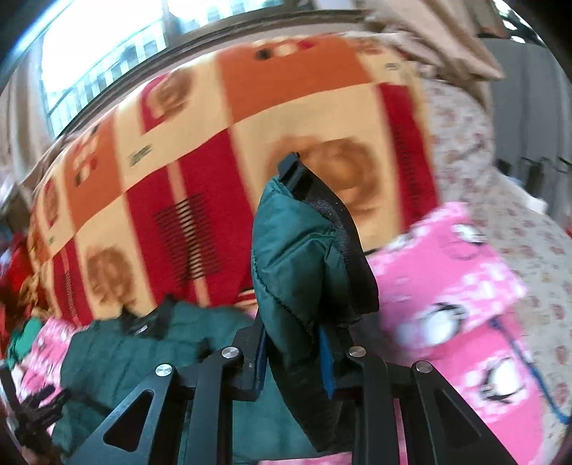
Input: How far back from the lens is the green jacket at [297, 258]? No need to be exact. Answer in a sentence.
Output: The distance from the camera to the green jacket at [297, 258] is 0.09 meters.
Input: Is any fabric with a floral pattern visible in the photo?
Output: Yes, it is.
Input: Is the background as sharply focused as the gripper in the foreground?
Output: No, the background is blurrier.
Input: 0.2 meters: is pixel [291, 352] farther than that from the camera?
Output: no
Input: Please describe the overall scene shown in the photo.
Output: A black gripper is holding up part of a dark green garment, with more green fabric spread out behind it. Around it are pink fabric with white spots and a large cloth in orange, red and cream with rose motifs. Light-coloured floral fabric lies to the right, and a bright window-like area appears at the upper left.
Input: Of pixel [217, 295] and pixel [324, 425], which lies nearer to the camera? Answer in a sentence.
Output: Of pixel [217, 295] and pixel [324, 425], nearest the camera position is pixel [324, 425].
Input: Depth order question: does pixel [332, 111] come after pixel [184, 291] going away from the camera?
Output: no
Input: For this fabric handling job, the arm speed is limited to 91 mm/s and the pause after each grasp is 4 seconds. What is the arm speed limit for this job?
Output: 91 mm/s
